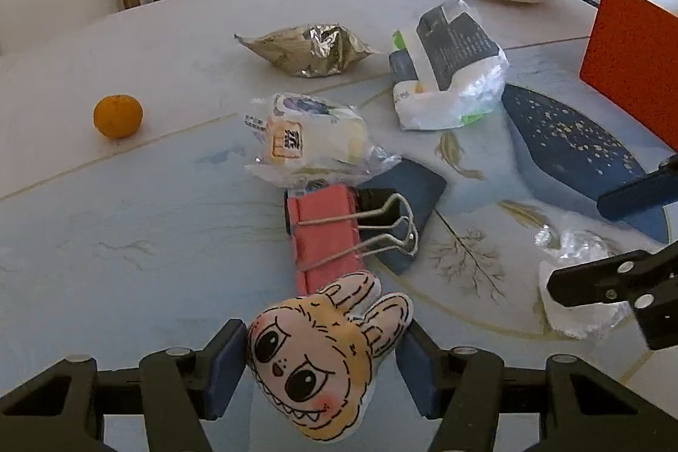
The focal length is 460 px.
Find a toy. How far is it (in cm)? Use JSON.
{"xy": [329, 366], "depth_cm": 12.7}
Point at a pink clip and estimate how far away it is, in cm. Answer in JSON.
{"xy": [326, 236], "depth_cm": 21.5}
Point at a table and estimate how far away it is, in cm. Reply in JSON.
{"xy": [53, 242], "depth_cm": 24.8}
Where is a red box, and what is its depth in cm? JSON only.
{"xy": [672, 72], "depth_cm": 28.3}
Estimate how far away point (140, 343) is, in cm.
20.4
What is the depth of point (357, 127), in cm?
24.4
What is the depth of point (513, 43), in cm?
42.2
